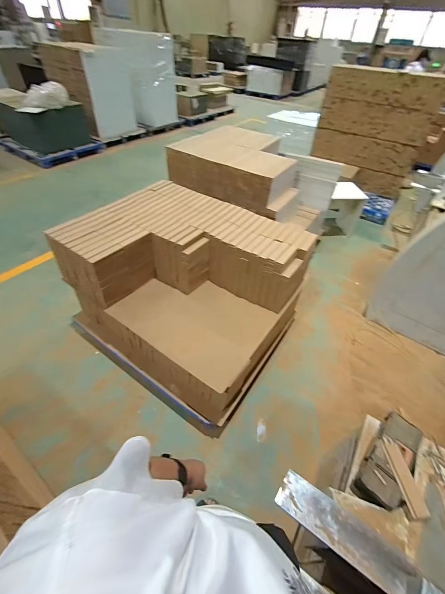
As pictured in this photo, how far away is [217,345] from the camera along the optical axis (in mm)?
1473

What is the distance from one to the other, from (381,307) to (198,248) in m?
1.426

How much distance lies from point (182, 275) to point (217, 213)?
413 millimetres

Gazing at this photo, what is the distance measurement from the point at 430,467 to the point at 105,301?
144.7 cm

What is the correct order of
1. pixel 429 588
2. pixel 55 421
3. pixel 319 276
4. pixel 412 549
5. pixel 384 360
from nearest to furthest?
pixel 429 588, pixel 412 549, pixel 55 421, pixel 384 360, pixel 319 276

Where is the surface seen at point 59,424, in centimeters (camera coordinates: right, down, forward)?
(-82.2, 64.2, 133.0)

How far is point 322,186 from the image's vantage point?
1974 mm

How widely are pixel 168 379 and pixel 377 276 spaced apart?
163.2cm

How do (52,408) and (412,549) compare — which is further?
(52,408)

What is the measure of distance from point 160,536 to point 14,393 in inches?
62.89

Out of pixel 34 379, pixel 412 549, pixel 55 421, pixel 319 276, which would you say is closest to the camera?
pixel 412 549

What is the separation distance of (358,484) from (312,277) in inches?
65.04

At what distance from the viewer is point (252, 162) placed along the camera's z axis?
1.734 m

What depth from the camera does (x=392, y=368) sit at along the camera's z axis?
1641 millimetres

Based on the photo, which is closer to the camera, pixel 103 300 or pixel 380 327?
pixel 103 300

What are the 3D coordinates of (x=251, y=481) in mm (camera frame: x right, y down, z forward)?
(143, 905, 1296)

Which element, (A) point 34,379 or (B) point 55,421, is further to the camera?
(A) point 34,379

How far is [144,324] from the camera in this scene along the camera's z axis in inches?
54.67

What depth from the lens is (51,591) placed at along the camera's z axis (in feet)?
0.471

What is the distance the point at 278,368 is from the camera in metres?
1.604

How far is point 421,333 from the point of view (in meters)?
1.798

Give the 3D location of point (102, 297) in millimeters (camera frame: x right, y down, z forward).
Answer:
(-611, 1, 1342)

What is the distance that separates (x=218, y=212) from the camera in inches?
59.50
